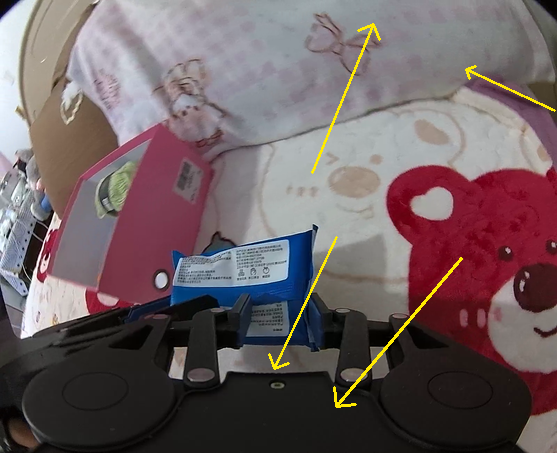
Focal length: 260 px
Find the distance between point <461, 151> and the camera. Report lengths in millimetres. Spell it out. One hundred eighty-five millimetres.
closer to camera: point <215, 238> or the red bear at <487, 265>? The red bear at <487, 265>.
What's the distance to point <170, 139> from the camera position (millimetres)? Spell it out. Two hundred seventy-seven millimetres.
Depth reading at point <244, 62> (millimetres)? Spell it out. Two hundred forty-two millimetres.
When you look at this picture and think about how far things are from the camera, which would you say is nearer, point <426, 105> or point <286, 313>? Point <286, 313>.
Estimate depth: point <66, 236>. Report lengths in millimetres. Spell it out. Three hundred sixty-seven millimetres.
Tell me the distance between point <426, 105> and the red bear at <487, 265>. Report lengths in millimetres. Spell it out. One hundred seventy-nine millimetres.
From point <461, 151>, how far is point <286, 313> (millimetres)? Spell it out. Two hundred eleven millimetres.
